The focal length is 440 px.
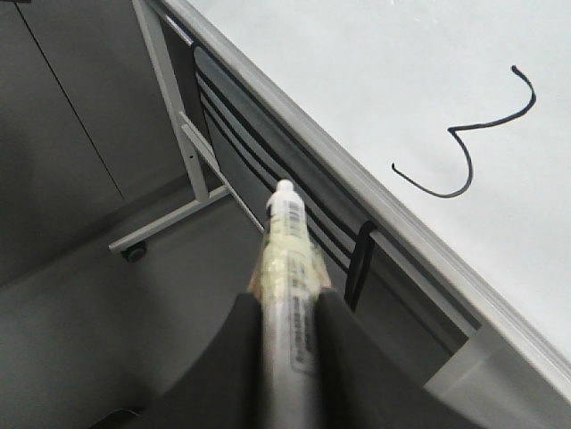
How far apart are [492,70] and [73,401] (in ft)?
3.655

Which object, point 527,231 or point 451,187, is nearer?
point 527,231

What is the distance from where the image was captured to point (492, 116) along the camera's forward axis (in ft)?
0.928

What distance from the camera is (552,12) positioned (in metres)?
0.253

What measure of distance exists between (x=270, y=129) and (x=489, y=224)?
1.049ft

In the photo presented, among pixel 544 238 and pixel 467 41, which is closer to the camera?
pixel 544 238

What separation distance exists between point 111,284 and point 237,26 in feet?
3.114

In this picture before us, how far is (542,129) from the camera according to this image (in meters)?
0.263

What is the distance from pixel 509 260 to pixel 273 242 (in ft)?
0.703

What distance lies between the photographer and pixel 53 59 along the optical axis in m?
0.813

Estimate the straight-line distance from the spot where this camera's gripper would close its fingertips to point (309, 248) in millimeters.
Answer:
24

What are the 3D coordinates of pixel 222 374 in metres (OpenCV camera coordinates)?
(-0.012, 0.029, 0.076)

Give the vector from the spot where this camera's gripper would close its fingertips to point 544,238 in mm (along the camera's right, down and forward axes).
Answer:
(155, -12, 151)

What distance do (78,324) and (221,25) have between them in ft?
3.144

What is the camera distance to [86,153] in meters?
1.015

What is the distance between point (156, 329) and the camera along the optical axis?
44.14 inches

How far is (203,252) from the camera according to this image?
1.236m

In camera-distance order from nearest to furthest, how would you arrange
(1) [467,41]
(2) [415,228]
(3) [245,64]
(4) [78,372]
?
1. (1) [467,41]
2. (2) [415,228]
3. (3) [245,64]
4. (4) [78,372]

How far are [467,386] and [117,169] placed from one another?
0.942m

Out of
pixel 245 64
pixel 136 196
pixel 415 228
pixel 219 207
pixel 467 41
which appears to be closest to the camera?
pixel 467 41

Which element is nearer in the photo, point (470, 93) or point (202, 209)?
point (470, 93)

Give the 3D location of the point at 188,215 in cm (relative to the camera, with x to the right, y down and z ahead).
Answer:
(-30.1, 3.2, 130.7)

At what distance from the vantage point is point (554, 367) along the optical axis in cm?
27.0

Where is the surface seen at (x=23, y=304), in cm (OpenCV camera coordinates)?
(-70.3, 26.2, 116.7)

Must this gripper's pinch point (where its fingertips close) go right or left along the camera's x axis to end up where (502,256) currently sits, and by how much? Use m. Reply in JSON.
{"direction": "right", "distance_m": 0.138}

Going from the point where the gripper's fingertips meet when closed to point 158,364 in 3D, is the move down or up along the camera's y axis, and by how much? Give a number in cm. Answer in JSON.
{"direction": "down", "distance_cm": 35.4}

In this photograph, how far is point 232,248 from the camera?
48.82 inches
